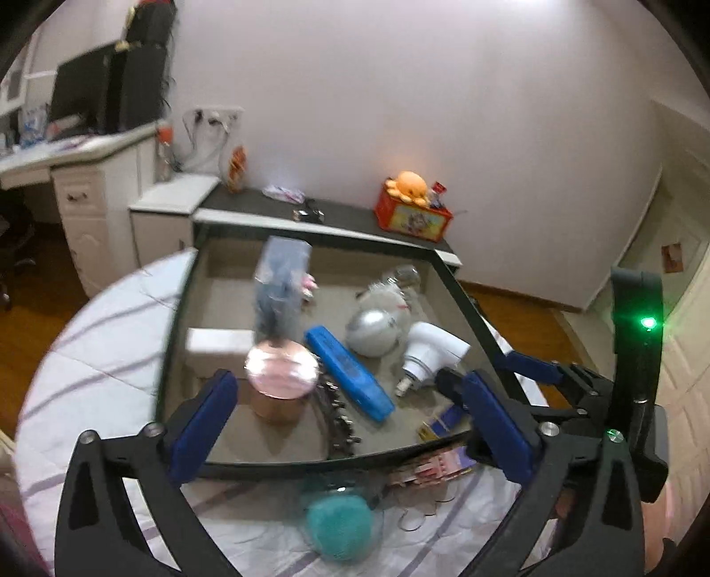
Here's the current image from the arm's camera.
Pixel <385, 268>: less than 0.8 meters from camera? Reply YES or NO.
YES
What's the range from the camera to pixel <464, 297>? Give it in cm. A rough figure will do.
28
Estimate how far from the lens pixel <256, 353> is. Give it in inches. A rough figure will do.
6
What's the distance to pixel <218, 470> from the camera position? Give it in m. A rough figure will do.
0.11
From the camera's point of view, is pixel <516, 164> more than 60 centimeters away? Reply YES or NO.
YES
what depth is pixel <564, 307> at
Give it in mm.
2162
